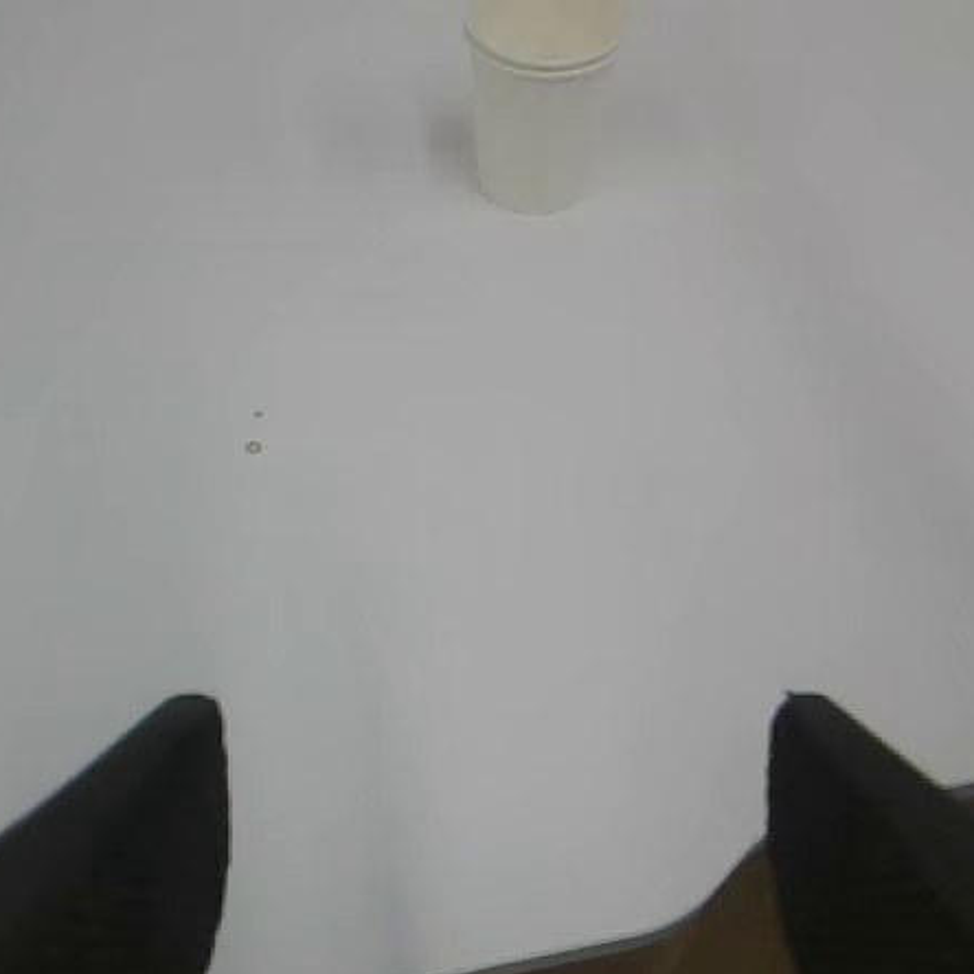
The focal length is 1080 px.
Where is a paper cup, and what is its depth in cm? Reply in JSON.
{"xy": [540, 108], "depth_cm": 47.3}
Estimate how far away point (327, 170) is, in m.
0.540
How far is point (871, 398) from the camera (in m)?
0.458
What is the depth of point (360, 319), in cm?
48.0
